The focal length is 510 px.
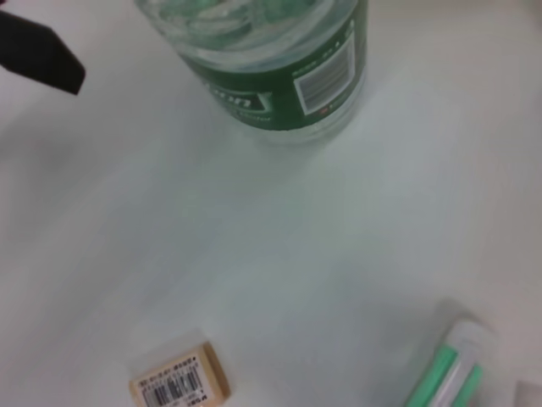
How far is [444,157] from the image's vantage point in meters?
0.198

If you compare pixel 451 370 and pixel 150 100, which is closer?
pixel 451 370

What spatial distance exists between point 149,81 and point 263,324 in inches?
4.46

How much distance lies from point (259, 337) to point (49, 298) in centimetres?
8.9

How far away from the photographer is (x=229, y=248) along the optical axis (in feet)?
0.670

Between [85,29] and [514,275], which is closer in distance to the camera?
[514,275]

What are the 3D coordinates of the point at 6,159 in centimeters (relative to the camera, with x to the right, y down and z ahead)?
(-11.8, -2.0, 22.5)

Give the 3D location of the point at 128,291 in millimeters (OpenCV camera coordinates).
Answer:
(-60, 35, 207)

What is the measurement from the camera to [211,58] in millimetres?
125

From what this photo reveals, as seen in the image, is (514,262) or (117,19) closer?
(514,262)

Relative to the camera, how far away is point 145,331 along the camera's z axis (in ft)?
0.667

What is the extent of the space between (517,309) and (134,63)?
0.597 ft

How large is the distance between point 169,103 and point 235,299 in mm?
87

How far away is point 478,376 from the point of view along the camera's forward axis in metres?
0.181

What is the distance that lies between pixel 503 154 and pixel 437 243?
4.2 centimetres

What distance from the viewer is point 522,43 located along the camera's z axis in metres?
0.201

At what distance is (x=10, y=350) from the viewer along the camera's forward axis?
0.211 m

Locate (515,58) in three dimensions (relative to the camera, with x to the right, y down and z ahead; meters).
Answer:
(0.092, -0.057, 0.201)

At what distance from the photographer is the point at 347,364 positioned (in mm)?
191

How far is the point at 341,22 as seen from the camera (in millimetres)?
125

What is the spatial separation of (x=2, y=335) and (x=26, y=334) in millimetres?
11
